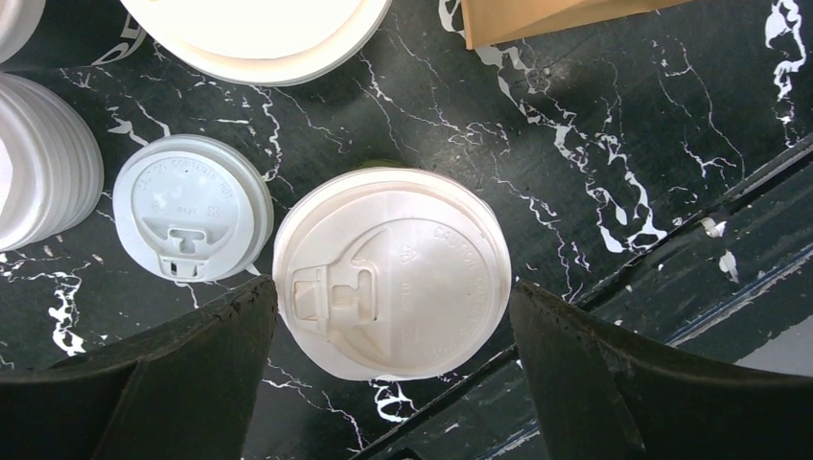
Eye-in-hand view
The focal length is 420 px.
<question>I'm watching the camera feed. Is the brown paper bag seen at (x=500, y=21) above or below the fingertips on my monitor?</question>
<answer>Above</answer>
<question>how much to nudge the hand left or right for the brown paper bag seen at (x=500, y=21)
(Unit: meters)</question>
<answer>Right: 0.045 meters</answer>
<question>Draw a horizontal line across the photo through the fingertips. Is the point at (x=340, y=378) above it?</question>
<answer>No</answer>
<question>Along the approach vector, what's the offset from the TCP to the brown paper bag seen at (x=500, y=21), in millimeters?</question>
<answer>99 millimeters</answer>
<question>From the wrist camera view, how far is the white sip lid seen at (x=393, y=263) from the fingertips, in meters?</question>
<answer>0.011 meters</answer>
